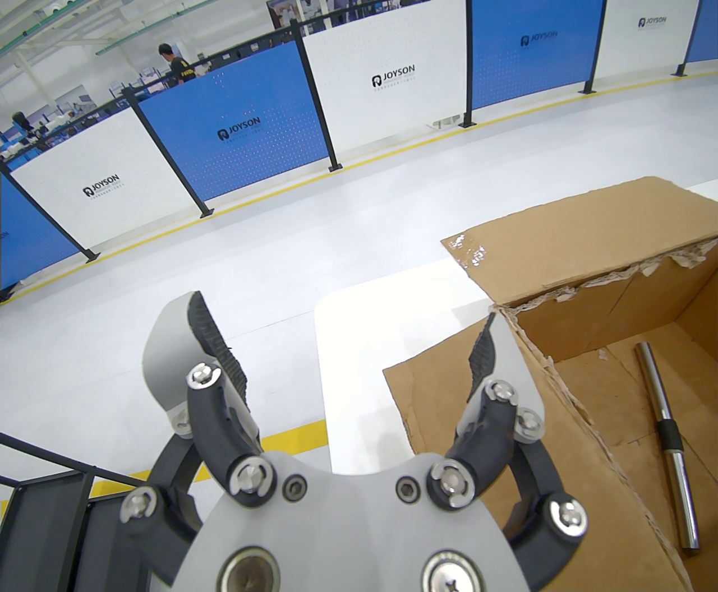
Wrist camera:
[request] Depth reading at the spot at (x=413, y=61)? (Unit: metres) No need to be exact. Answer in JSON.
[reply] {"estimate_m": 2.2}
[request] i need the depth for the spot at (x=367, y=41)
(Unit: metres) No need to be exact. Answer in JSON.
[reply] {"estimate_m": 2.1}
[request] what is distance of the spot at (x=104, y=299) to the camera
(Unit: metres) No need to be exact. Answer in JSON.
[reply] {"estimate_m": 2.1}
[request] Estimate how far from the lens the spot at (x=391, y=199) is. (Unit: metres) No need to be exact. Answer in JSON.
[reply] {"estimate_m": 2.0}
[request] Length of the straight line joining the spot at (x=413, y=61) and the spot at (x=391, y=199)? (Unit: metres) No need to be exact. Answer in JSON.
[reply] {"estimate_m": 1.3}
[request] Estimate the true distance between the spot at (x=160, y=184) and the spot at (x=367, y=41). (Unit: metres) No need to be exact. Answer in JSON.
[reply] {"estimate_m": 2.2}
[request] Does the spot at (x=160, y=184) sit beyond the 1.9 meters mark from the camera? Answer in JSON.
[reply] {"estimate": true}
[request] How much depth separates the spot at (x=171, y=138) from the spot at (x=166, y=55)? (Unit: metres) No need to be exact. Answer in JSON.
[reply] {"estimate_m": 0.4}
